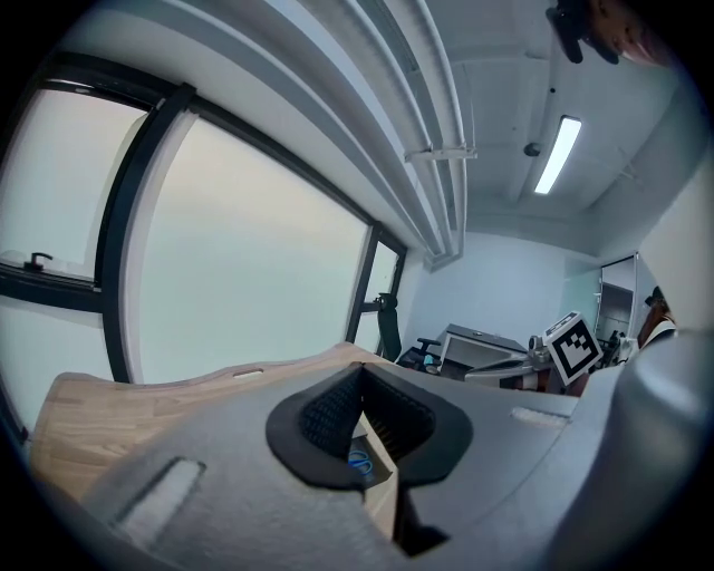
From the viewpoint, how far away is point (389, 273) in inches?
87.24

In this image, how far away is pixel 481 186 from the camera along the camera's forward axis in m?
2.401

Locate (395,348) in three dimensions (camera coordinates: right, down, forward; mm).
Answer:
(355, 630, 1525)

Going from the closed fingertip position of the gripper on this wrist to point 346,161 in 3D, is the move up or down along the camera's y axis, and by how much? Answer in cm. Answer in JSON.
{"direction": "up", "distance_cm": 70.6}

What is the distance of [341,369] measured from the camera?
0.317ft

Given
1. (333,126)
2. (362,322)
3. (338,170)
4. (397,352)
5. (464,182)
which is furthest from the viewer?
(362,322)

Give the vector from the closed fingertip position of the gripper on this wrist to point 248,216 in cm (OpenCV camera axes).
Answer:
(-57.8, -39.5, 64.3)

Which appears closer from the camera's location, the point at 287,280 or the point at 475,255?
the point at 287,280

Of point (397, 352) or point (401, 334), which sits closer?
point (397, 352)

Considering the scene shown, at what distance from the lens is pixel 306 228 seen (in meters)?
1.067

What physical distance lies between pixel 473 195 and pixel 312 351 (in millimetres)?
3823

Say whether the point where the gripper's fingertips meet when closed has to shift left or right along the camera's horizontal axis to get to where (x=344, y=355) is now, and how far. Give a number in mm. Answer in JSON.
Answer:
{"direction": "left", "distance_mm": 88}

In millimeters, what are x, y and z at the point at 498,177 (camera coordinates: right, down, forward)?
(2257, -1695, 1989)

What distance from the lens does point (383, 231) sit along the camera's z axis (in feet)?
5.718

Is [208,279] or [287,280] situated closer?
[208,279]

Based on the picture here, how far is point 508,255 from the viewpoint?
94.63 inches

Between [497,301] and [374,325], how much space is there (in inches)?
87.88

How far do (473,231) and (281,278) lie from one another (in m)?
3.335

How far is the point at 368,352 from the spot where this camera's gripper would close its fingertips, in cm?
98.6

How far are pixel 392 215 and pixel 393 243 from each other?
2.124 feet

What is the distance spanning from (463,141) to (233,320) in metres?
1.571

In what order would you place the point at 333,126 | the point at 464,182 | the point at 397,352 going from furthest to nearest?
1. the point at 397,352
2. the point at 464,182
3. the point at 333,126

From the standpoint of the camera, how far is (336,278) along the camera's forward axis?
1419 millimetres

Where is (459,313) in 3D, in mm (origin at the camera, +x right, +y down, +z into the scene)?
(1811, 564, 2740)

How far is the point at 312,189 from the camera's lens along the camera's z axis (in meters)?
1.032

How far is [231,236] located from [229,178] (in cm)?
28.8

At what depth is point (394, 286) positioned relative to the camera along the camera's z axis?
92.65 inches
